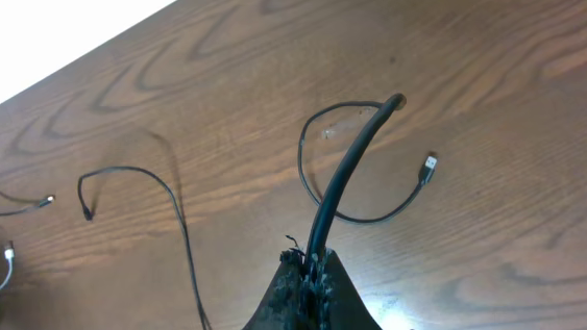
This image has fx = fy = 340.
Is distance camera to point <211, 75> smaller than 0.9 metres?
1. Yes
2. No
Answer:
1
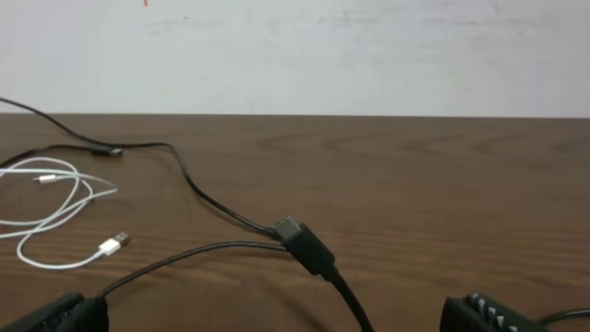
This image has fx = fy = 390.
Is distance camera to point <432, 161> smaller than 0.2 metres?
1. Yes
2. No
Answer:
2
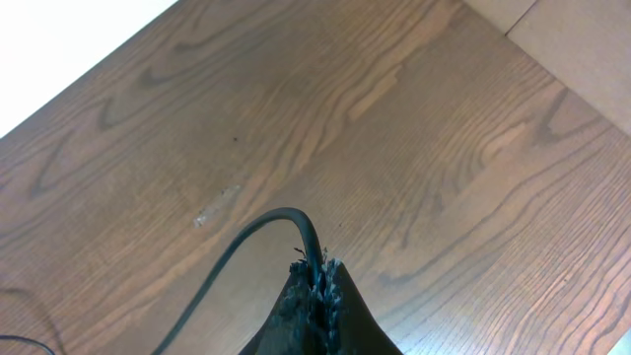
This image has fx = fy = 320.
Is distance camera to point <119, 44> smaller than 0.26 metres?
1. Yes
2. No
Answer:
2
